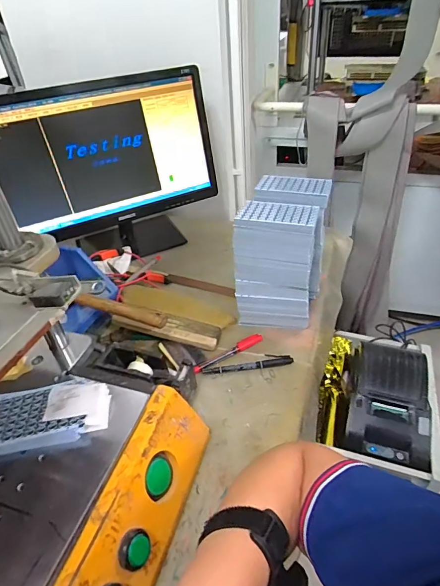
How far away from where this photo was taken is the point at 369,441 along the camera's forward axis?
0.64 meters

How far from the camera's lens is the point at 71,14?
84.3 centimetres

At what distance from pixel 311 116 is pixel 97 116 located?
22.24 inches

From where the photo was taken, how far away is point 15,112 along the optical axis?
2.139ft

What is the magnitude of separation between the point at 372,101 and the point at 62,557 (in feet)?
3.37

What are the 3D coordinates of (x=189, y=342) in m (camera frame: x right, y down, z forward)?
(-0.049, 0.079, 0.611)

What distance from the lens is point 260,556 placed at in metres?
0.28

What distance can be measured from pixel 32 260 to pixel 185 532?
13.55 inches

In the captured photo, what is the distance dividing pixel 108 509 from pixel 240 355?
0.957 ft

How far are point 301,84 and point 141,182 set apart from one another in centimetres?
124.8

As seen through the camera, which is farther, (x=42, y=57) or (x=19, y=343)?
(x=42, y=57)

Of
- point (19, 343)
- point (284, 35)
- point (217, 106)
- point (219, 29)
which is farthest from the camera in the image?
point (284, 35)

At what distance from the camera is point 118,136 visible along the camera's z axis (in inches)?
28.95

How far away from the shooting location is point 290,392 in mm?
539

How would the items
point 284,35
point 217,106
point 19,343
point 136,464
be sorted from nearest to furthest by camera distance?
point 19,343
point 136,464
point 217,106
point 284,35

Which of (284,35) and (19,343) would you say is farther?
(284,35)

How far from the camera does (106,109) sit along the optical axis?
702 mm

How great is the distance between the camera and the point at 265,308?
0.61 metres

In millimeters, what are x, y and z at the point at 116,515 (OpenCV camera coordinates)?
(-96, 209, 369)

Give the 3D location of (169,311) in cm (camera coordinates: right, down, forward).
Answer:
(-8.6, 3.2, 65.5)

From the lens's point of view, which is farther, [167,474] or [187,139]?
[187,139]

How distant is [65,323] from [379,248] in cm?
91.0

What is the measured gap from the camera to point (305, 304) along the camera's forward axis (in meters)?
0.59
